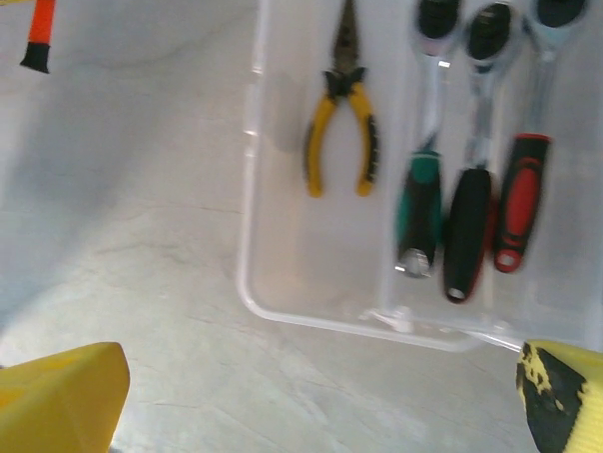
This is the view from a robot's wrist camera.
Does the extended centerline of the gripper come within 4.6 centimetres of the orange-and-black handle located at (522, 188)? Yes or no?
No
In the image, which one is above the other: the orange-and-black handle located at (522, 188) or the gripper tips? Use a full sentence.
In the image, the orange-and-black handle located at (522, 188) is above the gripper tips.
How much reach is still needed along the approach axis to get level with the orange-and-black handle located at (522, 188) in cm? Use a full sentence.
The axial distance from the jaws to the orange-and-black handle located at (522, 188) is 10.3 centimetres.
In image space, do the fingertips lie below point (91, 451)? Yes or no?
No.
